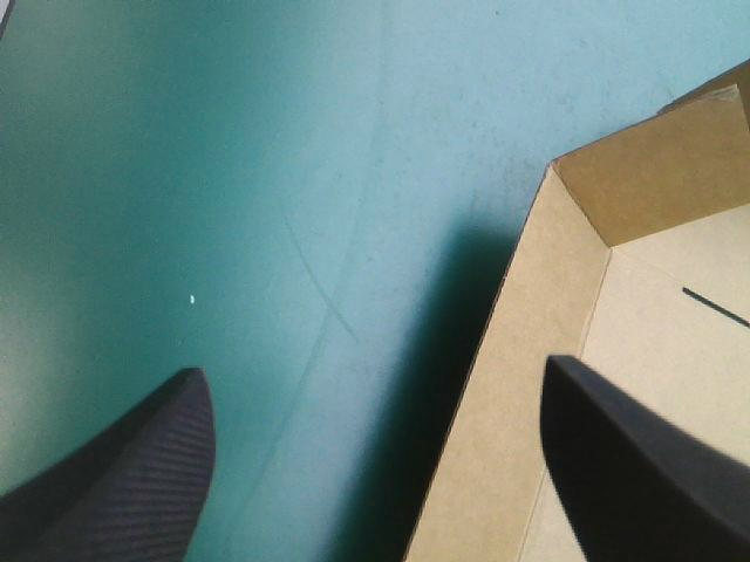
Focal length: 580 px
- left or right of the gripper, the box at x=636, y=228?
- right
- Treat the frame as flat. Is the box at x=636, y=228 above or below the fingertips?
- above
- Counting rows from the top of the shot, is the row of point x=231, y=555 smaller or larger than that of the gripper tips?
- larger
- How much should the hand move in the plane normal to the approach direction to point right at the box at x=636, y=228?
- right 156 mm and down 36 mm
